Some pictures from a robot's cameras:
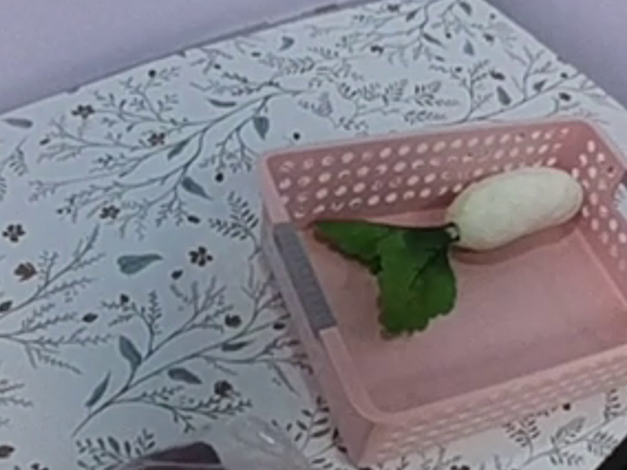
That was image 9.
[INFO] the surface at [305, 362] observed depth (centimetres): 49
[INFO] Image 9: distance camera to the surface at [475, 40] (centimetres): 80
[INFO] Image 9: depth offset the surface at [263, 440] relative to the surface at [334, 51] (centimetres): -29
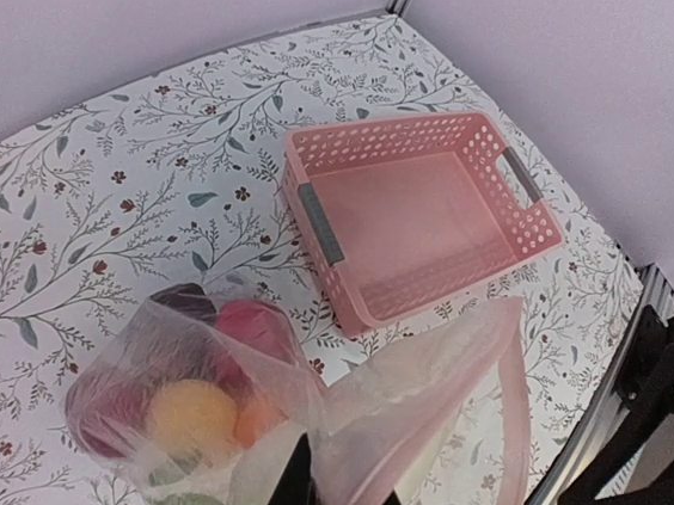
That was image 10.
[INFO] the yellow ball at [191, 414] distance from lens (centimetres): 31
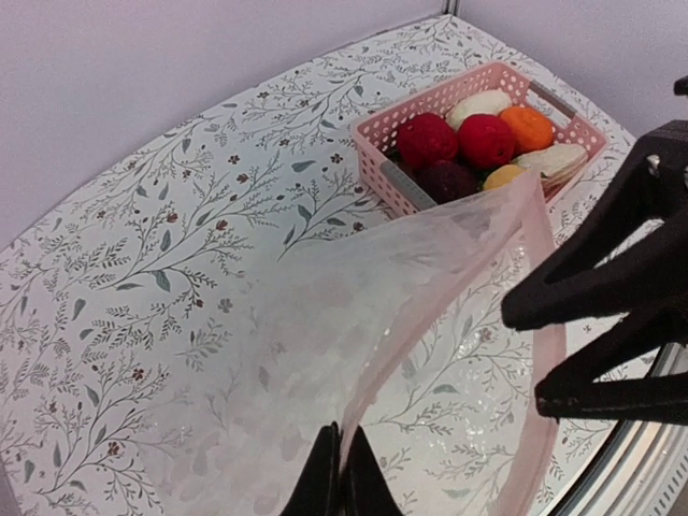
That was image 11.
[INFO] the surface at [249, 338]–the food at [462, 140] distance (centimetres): 33
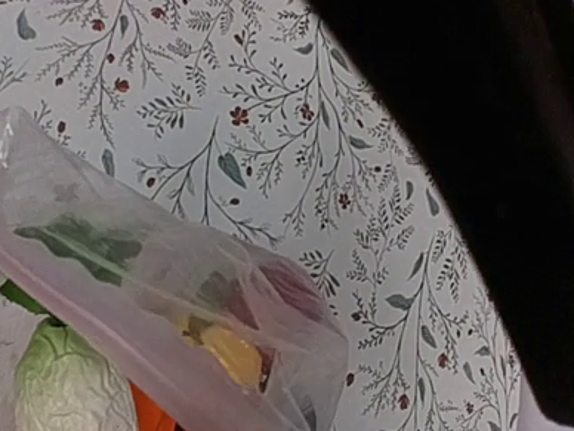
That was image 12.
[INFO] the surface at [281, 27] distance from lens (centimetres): 48
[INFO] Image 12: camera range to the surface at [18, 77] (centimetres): 32
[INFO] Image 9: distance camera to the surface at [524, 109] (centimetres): 72
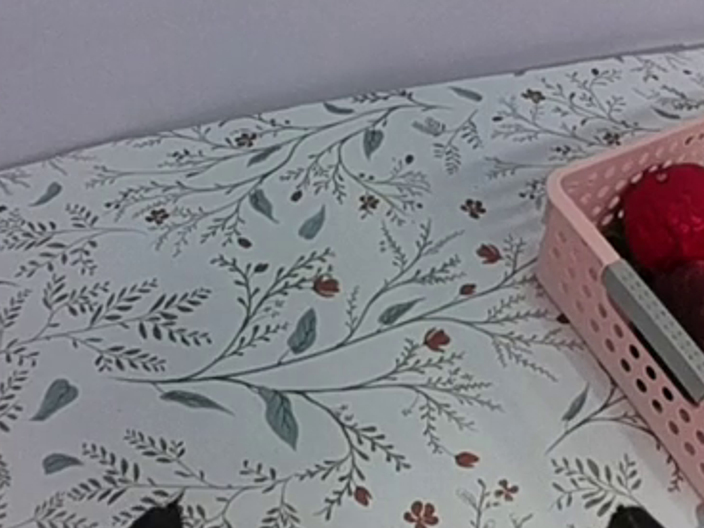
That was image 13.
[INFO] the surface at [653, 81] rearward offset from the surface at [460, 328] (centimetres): 16
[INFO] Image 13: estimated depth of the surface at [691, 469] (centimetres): 30
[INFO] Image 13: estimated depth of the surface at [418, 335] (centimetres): 37
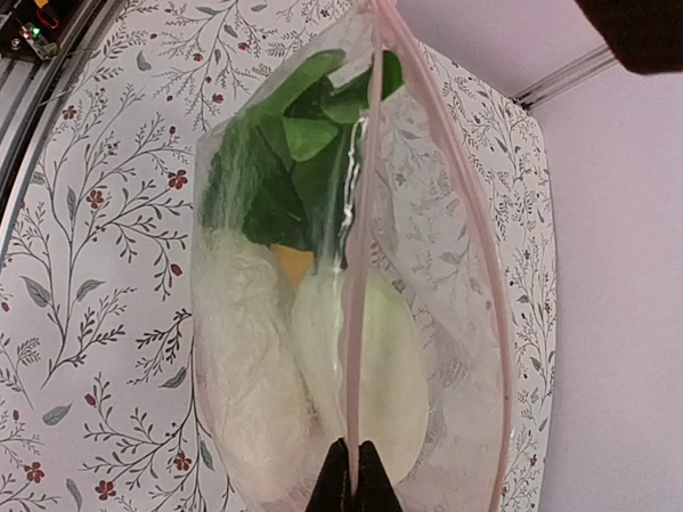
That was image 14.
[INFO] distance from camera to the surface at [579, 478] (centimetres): 44
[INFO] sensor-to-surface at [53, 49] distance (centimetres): 27
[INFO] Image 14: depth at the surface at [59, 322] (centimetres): 25
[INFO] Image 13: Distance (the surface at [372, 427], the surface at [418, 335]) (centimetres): 6
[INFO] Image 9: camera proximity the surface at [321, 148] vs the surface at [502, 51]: surface at [321, 148]
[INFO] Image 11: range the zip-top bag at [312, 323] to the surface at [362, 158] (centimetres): 19
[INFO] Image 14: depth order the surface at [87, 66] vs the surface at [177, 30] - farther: surface at [177, 30]
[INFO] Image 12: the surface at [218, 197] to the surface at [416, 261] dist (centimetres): 23
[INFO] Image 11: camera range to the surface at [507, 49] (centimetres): 62
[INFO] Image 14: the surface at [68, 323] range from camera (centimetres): 26
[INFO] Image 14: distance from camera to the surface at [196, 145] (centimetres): 34
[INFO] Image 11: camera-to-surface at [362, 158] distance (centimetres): 41
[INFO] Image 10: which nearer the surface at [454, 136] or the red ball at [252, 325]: red ball at [252, 325]
